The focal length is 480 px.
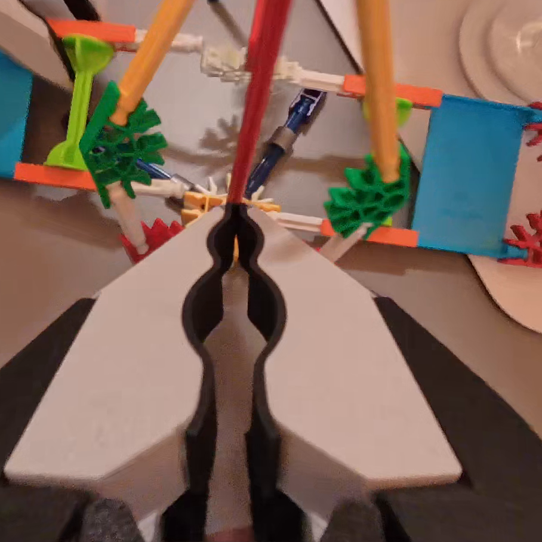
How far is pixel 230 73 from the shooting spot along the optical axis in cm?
16.8

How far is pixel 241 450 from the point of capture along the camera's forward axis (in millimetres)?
175

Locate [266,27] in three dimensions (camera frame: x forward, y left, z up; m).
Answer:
(0.097, 0.002, 0.050)

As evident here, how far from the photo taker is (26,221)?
183 mm

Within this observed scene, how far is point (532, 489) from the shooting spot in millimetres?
66

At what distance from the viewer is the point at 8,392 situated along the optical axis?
7.3 cm

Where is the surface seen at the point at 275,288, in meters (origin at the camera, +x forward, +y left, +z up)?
(0.099, 0.000, -0.003)

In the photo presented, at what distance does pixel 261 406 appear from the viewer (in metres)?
0.076

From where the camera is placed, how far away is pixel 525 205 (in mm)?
214

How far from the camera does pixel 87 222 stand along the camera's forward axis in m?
0.187

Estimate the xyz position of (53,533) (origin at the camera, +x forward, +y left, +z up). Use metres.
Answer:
(0.057, 0.026, -0.031)

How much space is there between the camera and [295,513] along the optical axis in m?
0.172
